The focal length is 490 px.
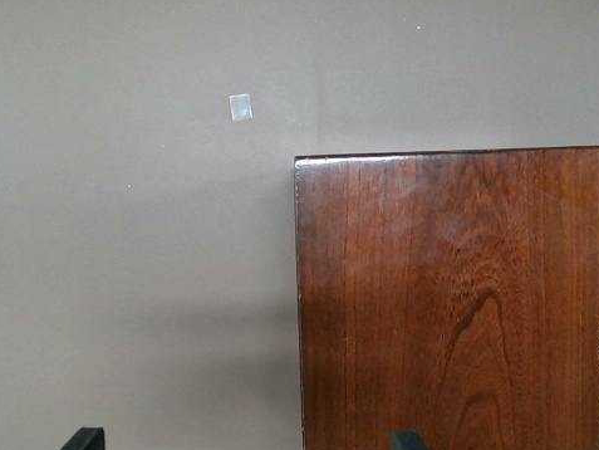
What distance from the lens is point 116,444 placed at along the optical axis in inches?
24.00

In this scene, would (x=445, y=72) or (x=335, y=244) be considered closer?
(x=335, y=244)

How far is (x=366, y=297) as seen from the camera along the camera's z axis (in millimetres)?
399

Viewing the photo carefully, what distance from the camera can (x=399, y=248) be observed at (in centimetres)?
39.8

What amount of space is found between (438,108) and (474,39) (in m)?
0.09

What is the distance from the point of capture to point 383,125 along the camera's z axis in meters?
0.60

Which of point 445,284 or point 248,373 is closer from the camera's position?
point 445,284

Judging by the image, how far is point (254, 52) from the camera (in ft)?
1.93

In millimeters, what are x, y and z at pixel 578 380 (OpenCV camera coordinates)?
(235, 131, 410)

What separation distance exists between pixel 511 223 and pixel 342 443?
0.759 feet

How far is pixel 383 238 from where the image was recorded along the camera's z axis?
397mm

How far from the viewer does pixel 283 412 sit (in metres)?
0.61

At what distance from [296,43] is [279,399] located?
43.9 centimetres

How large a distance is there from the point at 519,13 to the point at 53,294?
66.0 centimetres

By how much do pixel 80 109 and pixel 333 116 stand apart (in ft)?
1.00

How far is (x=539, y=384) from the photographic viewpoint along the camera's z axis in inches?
16.10

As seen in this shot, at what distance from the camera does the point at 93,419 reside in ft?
1.99

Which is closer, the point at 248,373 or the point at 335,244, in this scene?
the point at 335,244

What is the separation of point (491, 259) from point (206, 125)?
1.183ft

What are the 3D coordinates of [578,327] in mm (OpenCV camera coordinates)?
(231, 85, 406)

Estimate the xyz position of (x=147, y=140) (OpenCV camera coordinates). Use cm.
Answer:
(-18.4, -10.2, 59.0)
